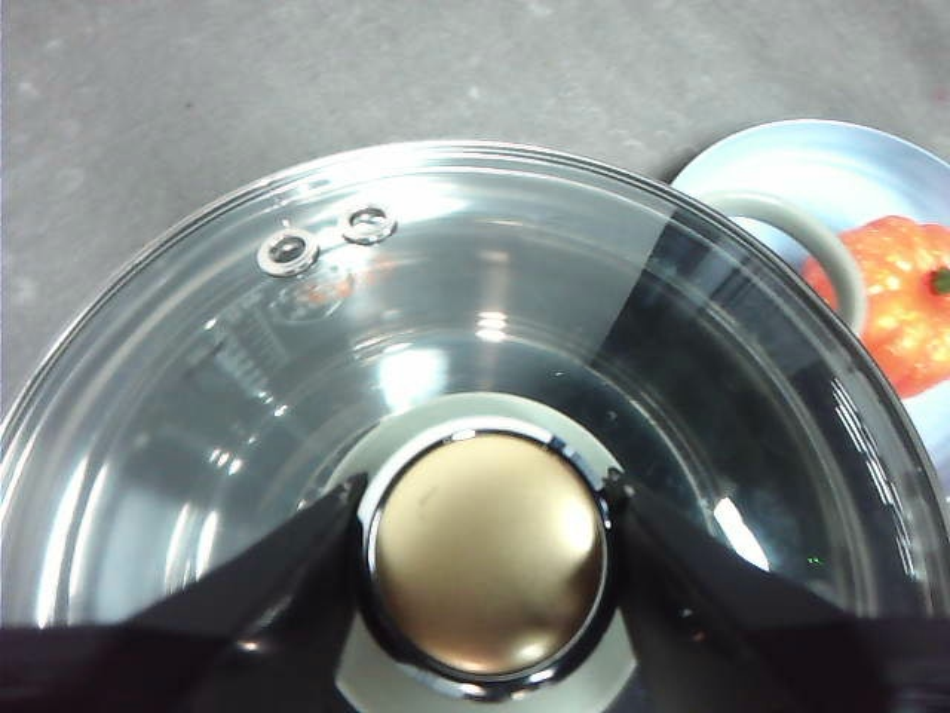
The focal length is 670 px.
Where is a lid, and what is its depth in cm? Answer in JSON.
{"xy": [358, 288], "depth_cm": 20.1}
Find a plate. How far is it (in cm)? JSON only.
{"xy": [852, 174], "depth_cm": 37.7}
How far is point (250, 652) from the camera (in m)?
0.083
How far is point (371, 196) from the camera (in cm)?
19.6
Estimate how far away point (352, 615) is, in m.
0.119
